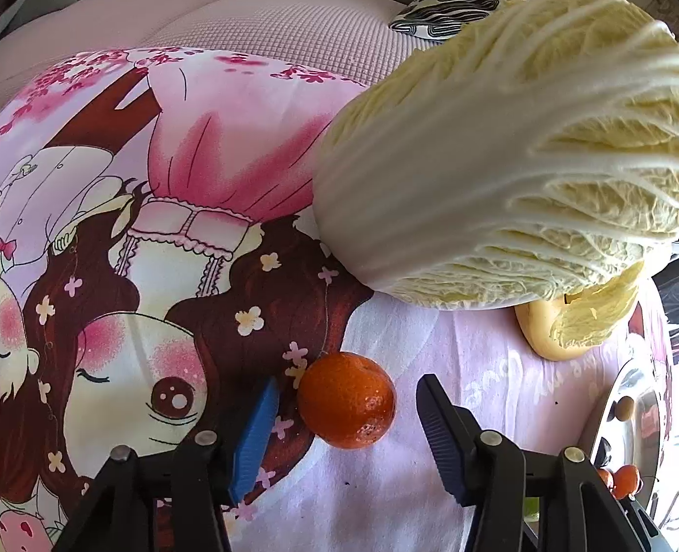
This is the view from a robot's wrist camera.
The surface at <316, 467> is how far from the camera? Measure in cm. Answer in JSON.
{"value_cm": 11.3}
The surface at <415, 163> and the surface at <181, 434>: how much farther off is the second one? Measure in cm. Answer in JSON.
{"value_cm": 2.8}
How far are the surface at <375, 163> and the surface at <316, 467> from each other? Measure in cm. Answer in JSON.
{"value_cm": 12.3}
